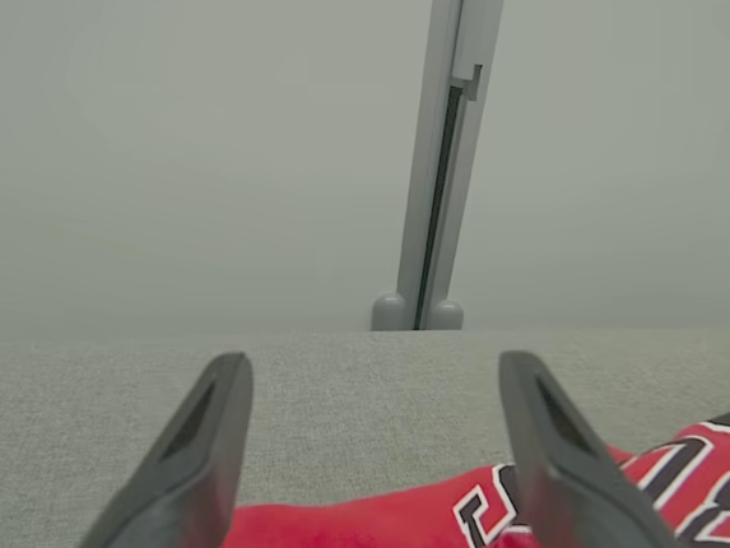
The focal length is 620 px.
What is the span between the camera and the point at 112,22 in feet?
1.934

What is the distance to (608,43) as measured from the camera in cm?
64.7

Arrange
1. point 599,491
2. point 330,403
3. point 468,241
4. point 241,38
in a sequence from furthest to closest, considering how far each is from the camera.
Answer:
point 468,241
point 241,38
point 330,403
point 599,491

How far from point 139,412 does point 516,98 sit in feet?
1.662

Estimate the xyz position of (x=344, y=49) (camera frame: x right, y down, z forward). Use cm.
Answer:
(-2.0, -21.8, 62.9)

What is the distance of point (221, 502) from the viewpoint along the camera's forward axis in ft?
0.276

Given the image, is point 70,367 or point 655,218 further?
point 655,218

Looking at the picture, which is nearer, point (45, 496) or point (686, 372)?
point (45, 496)

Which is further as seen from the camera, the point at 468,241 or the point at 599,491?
the point at 468,241

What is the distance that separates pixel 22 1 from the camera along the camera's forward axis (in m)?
0.571

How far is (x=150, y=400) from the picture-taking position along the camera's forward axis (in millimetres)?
325

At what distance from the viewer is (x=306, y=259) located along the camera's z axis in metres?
0.717

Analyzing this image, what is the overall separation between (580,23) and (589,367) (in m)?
0.400

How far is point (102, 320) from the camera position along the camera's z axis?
708mm

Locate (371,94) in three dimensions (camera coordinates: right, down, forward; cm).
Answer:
(0.7, -18.0, 65.1)

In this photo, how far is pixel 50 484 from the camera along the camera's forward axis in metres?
0.260

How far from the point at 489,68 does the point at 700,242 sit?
0.356 meters

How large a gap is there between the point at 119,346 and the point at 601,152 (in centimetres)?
54.8

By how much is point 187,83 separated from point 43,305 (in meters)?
0.290

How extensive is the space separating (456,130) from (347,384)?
403 millimetres

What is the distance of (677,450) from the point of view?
19.9 centimetres

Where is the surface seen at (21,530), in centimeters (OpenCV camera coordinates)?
(-13.3, 9.9, 23.6)

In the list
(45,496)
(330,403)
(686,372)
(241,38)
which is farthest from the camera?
(241,38)
